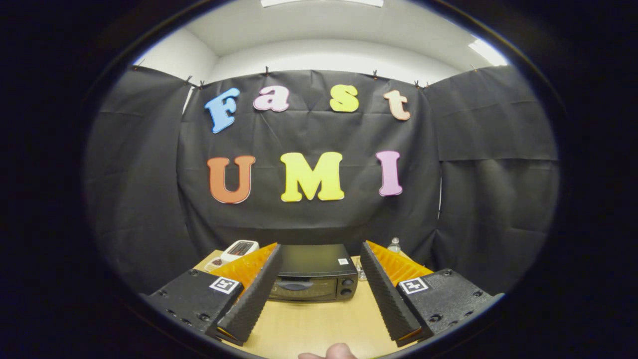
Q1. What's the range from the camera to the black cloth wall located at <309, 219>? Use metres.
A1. Approximately 0.879 metres

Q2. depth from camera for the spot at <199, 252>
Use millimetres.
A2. Approximately 731 millimetres

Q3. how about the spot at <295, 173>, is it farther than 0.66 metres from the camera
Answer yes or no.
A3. Yes

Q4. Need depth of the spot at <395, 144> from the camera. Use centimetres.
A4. Approximately 97.7 centimetres

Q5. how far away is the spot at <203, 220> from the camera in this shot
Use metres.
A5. Approximately 0.769 metres

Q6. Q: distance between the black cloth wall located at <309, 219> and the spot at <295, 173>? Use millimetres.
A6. Approximately 305 millimetres

